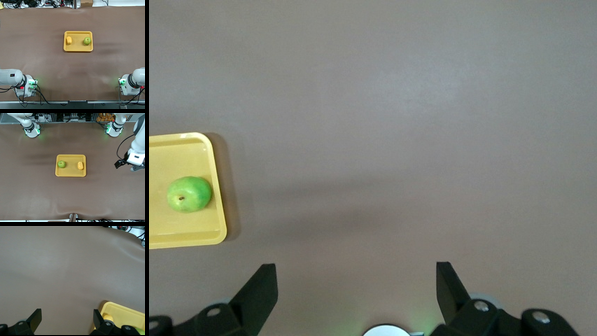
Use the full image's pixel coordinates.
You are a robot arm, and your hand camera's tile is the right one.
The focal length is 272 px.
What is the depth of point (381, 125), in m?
0.602
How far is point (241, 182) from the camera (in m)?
0.640
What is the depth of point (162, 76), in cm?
60.9
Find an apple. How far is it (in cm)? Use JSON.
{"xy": [189, 193], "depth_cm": 57.7}
